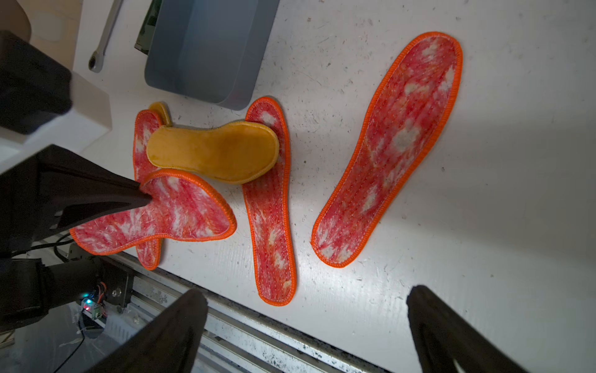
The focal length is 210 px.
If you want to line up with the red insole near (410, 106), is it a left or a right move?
right
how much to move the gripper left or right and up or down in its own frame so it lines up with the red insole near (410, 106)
10.5 cm right, 5.8 cm up
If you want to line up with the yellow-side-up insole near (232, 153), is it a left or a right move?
left
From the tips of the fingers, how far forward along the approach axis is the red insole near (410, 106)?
15.5 cm
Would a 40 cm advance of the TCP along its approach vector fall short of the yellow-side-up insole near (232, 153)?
no
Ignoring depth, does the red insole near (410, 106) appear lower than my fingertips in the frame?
no
